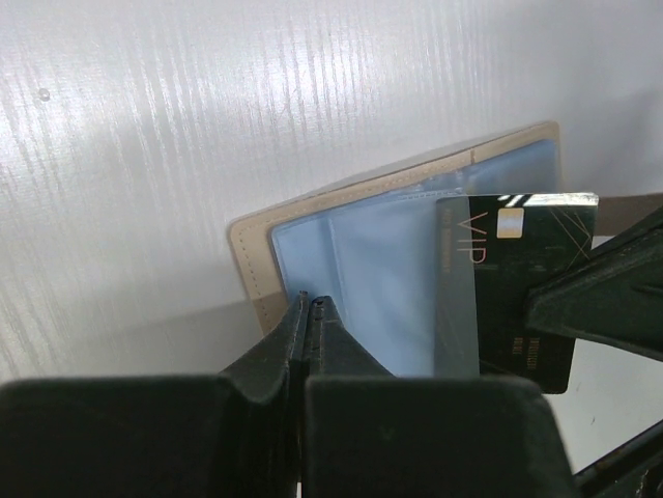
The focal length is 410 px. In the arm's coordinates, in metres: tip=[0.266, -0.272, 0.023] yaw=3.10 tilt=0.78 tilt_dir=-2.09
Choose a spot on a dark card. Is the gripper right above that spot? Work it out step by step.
Dark card: at (516, 241)
Spot straight below the gripper: (308, 298)
Error right in the image ~ 0.073 m
Error up in the image ~ 0.022 m
Image right, in the arm's axes = (cos(yaw), sin(yaw)) = (cos(3.10), sin(3.10)) = (-0.999, 0.042)
Image up, in the arm's axes = (-sin(yaw), cos(yaw)) = (-0.042, -0.999)
Move = error right * image right + error up * image up = 0.073 * (-0.999, 0.042) + 0.022 * (-0.042, -0.999) = (-0.074, -0.019) m
Target = tip + move = (0.266, -0.272) + (-0.074, -0.019) = (0.192, -0.291) m
Length of the move = sqrt((-0.074)**2 + (-0.019)**2) = 0.076 m
Lined up (within 0.02 m)? 0.076 >= 0.02, so no
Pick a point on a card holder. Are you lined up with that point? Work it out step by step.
Card holder: at (363, 253)
Spot straight below the gripper: (308, 298)
Error right in the image ~ 0.022 m
Error up in the image ~ 0.016 m
Image right, in the arm's axes = (cos(yaw), sin(yaw)) = (cos(3.10), sin(3.10)) = (-0.999, 0.042)
Image up, in the arm's axes = (-sin(yaw), cos(yaw)) = (-0.042, -0.999)
Move = error right * image right + error up * image up = 0.022 * (-0.999, 0.042) + 0.016 * (-0.042, -0.999) = (-0.023, -0.015) m
Target = tip + move = (0.266, -0.272) + (-0.023, -0.015) = (0.243, -0.287) m
Length of the move = sqrt((-0.023)**2 + (-0.015)**2) = 0.027 m
Lined up (within 0.02 m)? 0.027 >= 0.02, so no
